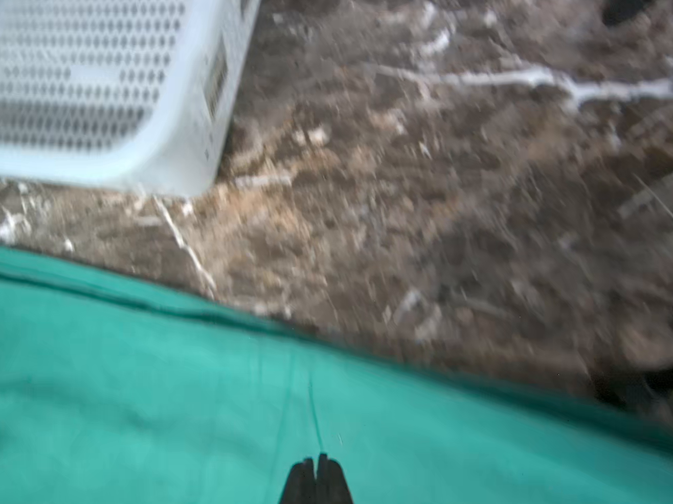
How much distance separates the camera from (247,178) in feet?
0.838

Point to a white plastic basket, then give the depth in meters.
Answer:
[38,69], 0.290 meters

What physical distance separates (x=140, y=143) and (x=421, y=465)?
0.674 feet

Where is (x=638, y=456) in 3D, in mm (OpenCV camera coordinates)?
(152, 97, 180)

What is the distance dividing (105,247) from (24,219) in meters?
0.088

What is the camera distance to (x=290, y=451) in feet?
0.628

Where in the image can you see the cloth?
[91,440]

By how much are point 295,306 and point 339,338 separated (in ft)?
0.114

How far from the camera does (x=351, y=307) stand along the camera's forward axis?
0.220 meters

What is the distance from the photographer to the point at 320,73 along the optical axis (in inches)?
10.80

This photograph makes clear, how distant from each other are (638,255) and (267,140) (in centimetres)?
24.5

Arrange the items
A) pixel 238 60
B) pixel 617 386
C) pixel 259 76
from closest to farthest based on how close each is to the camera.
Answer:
pixel 617 386 → pixel 238 60 → pixel 259 76

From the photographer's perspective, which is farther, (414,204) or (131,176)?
(414,204)

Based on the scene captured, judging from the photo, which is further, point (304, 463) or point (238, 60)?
point (238, 60)

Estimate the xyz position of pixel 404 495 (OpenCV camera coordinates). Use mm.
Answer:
(36, 124, 182)

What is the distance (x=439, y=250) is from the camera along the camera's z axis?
22.5 cm

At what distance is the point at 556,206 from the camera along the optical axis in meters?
0.225

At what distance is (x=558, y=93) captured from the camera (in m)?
0.246

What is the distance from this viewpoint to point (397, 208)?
0.236 m
